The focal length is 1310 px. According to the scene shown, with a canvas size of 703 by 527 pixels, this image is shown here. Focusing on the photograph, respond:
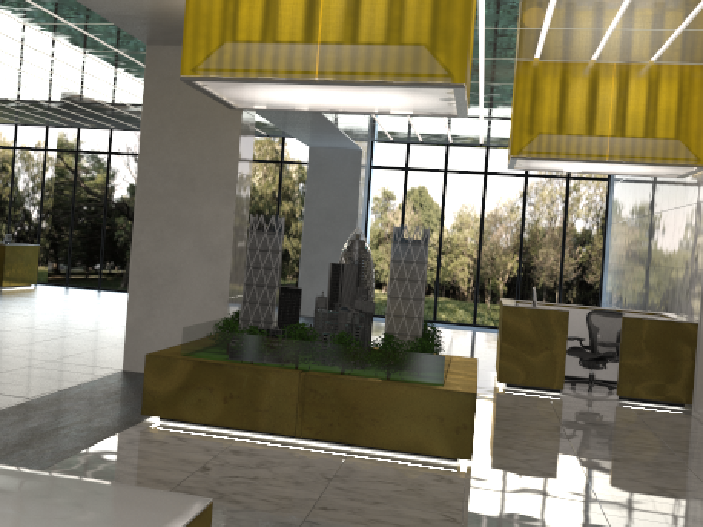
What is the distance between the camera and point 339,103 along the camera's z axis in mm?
17882

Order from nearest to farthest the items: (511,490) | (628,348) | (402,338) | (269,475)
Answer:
(269,475), (511,490), (402,338), (628,348)

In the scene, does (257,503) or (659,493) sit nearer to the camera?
(257,503)

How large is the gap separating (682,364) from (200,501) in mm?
20650

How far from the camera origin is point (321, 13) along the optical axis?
51.0 ft

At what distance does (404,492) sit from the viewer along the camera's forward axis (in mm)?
13771

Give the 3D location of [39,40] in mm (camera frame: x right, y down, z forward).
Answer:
(-5778, -4354, 25331)

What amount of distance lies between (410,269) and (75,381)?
5.00 meters

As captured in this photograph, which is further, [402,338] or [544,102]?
[544,102]

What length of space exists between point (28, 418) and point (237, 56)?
16.0ft

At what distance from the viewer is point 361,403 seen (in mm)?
15883

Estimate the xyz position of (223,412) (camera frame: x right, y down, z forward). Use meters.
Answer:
(-1.45, 1.76, 16.01)

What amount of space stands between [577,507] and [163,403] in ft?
15.0

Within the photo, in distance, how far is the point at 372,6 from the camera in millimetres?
15497

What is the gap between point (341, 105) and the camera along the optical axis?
18.1 metres

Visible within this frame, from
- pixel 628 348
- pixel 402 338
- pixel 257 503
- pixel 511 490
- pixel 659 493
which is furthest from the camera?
pixel 628 348

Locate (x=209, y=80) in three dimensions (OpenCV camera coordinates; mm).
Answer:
(-1550, -2117, 15649)

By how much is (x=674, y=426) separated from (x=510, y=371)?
3729mm

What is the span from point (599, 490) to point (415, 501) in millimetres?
2828

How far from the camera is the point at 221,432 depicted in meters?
16.2

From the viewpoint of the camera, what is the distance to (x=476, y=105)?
3418 cm

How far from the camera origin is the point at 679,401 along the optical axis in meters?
25.8
